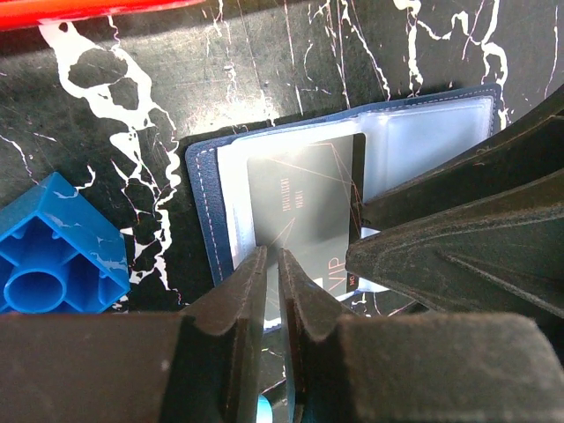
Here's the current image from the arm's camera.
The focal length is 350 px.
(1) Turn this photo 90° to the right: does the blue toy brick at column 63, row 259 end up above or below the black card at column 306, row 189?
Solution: Above.
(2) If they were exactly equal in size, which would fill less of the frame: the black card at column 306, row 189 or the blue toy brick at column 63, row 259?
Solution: The black card.
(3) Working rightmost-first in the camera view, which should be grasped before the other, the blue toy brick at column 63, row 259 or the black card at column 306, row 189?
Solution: The black card.
